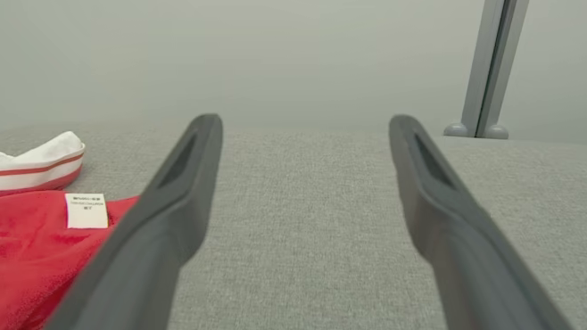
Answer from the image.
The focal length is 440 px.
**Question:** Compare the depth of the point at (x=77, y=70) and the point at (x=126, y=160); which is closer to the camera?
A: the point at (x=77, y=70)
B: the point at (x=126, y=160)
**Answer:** B: the point at (x=126, y=160)

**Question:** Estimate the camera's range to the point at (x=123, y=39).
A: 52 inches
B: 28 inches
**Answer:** B: 28 inches

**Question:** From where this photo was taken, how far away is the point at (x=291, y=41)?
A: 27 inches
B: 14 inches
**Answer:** A: 27 inches

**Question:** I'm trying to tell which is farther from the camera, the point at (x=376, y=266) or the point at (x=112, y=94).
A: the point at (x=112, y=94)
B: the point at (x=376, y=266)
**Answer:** A: the point at (x=112, y=94)

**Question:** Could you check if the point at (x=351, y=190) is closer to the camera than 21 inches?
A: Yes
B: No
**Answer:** A: Yes

